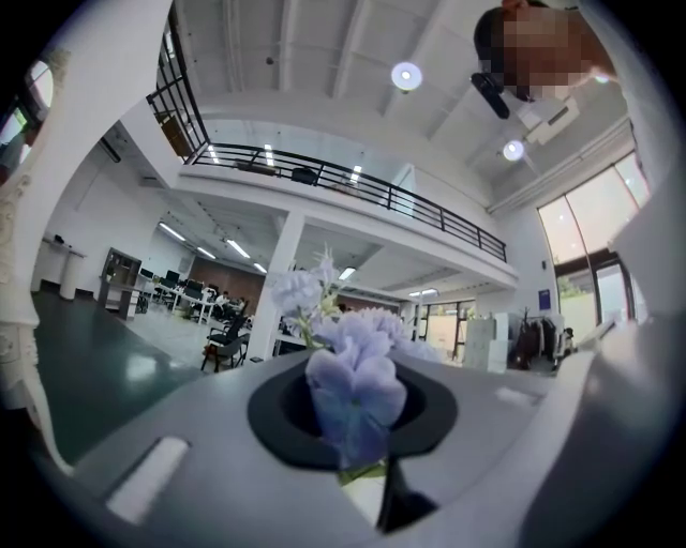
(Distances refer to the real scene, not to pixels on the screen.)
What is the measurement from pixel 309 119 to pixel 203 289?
19.390ft

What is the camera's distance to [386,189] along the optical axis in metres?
3.067

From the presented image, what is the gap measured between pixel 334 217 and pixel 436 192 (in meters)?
3.056

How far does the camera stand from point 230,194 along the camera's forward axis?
2024 mm

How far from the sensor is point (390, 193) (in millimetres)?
2885

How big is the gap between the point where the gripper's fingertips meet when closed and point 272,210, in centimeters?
250.0

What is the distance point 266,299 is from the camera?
1.795 metres

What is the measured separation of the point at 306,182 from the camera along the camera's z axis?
2.717 meters

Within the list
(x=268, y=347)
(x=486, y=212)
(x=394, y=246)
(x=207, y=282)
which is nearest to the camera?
(x=268, y=347)

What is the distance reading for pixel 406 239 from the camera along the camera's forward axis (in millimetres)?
2518

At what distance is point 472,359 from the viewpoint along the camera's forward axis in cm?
346.4

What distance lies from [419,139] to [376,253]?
3.860 meters

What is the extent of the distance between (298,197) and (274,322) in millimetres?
1773

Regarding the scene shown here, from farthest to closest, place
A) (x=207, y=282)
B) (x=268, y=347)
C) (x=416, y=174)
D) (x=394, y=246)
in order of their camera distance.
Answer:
(x=207, y=282) > (x=416, y=174) > (x=394, y=246) > (x=268, y=347)

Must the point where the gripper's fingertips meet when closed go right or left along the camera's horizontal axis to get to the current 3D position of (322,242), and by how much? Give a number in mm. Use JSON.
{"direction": "left", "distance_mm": 526}

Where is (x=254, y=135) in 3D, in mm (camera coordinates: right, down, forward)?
(-3310, -4868, 4464)

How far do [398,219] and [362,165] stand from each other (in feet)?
13.635

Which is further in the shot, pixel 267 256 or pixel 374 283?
pixel 374 283

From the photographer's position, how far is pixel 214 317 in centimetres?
513.2

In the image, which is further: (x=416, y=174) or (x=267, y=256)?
(x=267, y=256)

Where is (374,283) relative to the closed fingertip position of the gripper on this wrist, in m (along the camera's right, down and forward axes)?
(1.112, 0.524, 5.921)

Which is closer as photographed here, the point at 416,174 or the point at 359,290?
the point at 359,290

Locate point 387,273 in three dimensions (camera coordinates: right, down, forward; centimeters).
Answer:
(129.6, 17.1, 483.6)

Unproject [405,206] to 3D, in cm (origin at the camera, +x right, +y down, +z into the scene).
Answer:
(120.5, -123.3, 299.0)

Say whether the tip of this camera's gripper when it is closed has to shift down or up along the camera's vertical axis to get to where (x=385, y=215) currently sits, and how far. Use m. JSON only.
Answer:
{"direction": "up", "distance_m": 0.876}

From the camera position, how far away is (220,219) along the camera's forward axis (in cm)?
316.5

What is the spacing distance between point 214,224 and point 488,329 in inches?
300.70
